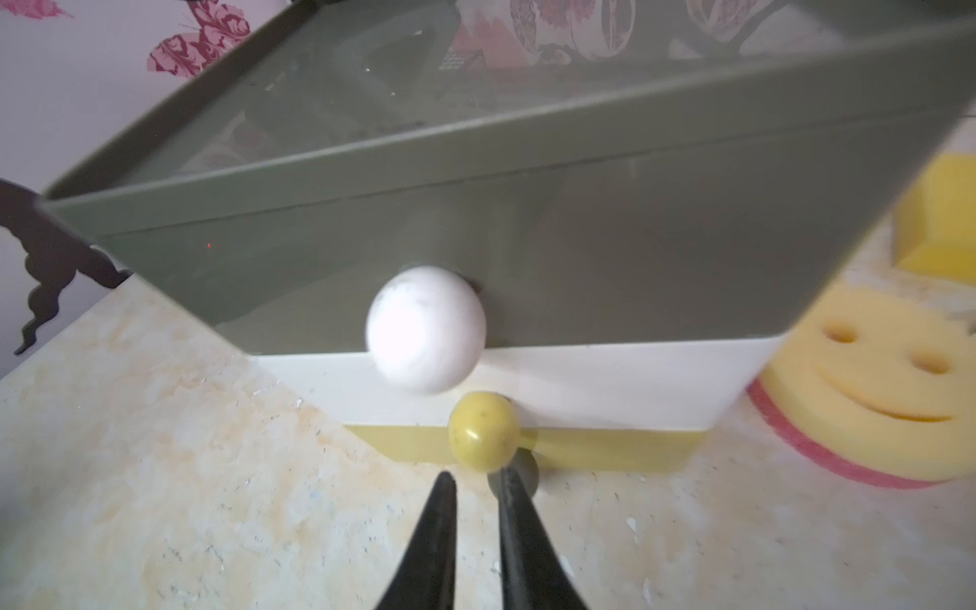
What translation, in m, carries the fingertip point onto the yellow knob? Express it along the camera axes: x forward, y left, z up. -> (0.030, -0.001, 0.002)
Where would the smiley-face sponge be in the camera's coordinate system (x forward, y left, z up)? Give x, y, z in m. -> (0.175, -0.205, -0.045)
